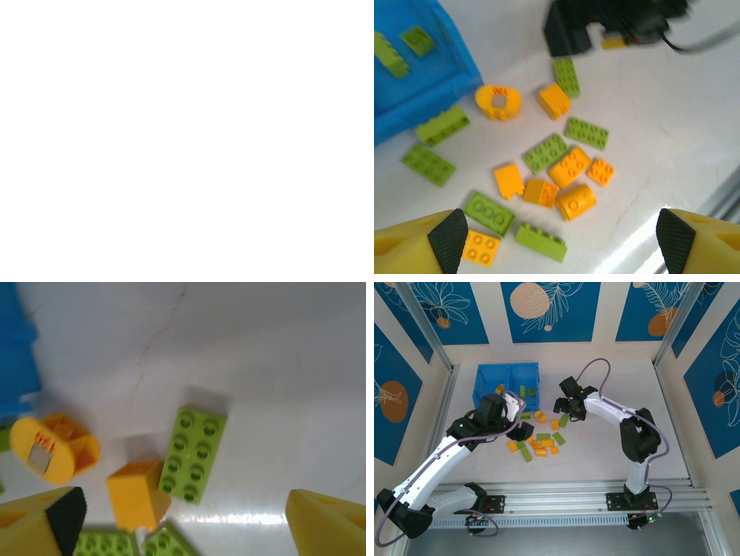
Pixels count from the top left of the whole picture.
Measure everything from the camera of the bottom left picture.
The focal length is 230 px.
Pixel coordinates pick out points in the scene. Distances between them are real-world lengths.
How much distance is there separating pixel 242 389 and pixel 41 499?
0.417 ft

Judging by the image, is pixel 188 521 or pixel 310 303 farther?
pixel 188 521

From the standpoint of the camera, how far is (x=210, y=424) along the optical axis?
0.471 ft

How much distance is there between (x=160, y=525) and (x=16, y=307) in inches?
8.63

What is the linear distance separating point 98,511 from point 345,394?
213 millimetres

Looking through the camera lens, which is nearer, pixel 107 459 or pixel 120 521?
pixel 120 521

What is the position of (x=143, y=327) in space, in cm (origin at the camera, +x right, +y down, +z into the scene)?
(-2.8, -6.8, 16.5)

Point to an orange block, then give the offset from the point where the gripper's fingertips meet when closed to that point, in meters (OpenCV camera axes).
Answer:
(135, 496), offset (-0.033, 0.019, 0.059)

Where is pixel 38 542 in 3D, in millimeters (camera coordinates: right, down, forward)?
(-43, 37, 66)

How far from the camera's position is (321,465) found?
0.482 feet

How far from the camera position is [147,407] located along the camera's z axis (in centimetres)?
17.4

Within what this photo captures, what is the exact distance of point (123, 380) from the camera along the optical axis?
0.579 ft

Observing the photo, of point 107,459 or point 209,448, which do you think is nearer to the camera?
point 209,448

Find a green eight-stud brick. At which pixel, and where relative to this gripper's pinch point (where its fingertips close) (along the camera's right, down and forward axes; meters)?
(192, 454), offset (0.006, -0.010, 0.056)

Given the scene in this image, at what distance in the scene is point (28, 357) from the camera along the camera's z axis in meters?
0.191

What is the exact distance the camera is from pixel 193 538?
0.594 ft

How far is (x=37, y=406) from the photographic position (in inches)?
8.02

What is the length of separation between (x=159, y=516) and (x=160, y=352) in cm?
11.8

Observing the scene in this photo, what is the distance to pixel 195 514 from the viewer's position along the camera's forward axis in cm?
17.7
